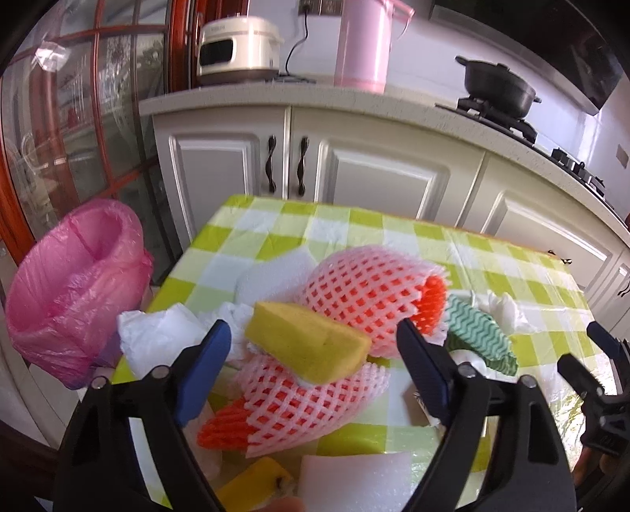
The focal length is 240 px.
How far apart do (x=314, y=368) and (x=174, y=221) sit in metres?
0.714

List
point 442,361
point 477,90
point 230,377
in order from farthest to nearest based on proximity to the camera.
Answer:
point 477,90, point 230,377, point 442,361

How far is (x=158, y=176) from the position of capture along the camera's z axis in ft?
2.354

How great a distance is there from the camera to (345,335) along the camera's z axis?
4.97 inches

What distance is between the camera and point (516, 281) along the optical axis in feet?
1.001

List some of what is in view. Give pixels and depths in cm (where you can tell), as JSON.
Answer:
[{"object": "yellow sponge", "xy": [307, 347], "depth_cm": 11.6}, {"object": "green wavy cloth", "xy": [480, 335], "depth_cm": 16.2}, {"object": "pink bag", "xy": [75, 287]}]

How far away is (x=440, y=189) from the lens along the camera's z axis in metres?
0.423

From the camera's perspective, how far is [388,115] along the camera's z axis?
0.336 meters

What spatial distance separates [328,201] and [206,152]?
0.997 ft

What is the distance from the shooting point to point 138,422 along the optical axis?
0.452ft

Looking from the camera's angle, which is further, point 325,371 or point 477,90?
point 477,90

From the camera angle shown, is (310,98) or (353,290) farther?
(310,98)

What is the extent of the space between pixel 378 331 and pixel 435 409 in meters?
0.077

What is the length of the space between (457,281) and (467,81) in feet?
2.006

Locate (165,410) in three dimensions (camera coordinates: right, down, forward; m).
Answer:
(-0.043, 0.044, 0.051)

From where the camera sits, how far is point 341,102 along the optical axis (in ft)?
1.120

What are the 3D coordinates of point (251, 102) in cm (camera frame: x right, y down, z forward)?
(-11.6, -28.8, 36.9)

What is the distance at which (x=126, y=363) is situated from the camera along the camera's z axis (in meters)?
0.177
